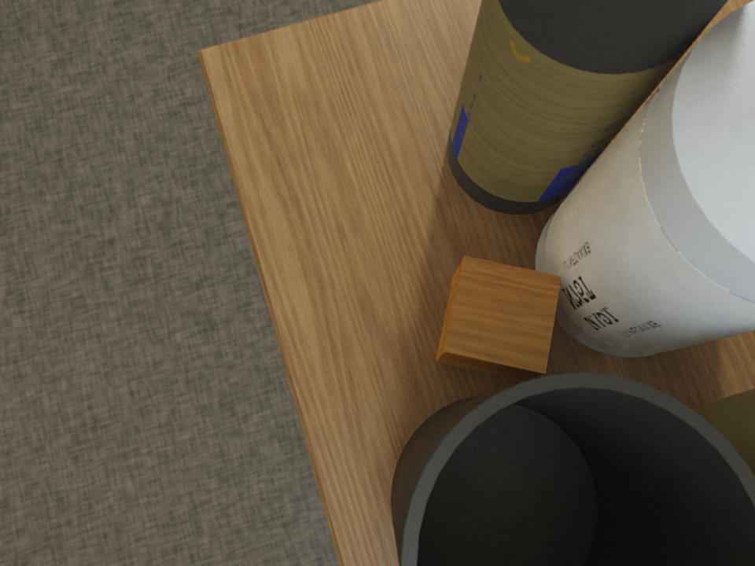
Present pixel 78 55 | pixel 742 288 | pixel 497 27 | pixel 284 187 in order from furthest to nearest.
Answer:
1. pixel 78 55
2. pixel 284 187
3. pixel 497 27
4. pixel 742 288

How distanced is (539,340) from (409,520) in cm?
9.6

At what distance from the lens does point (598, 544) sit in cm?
21.3

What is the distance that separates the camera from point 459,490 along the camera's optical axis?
22.2cm

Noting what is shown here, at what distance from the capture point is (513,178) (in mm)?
215

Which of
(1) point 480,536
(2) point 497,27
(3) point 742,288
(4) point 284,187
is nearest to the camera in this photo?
(3) point 742,288

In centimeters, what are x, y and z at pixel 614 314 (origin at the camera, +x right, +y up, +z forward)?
(7.3, -1.0, 19.3)

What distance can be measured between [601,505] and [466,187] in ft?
0.41

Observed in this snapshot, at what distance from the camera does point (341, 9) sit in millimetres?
1153

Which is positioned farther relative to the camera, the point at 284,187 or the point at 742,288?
the point at 284,187

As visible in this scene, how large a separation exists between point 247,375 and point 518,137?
880 millimetres

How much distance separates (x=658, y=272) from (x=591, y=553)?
0.11 metres

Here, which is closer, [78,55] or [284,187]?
[284,187]

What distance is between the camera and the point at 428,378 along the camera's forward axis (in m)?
0.23

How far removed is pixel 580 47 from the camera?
0.14 metres

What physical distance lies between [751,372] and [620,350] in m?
0.05

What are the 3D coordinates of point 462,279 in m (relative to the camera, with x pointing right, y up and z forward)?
(0.028, 0.001, 0.209)

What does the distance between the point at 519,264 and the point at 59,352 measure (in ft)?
3.17

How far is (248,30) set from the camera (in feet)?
3.75

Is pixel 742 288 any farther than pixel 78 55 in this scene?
No

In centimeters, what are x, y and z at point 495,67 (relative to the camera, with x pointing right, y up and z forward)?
(3.2, 5.8, 17.0)

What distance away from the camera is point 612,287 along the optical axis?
18.1 cm

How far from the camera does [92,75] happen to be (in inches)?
44.26
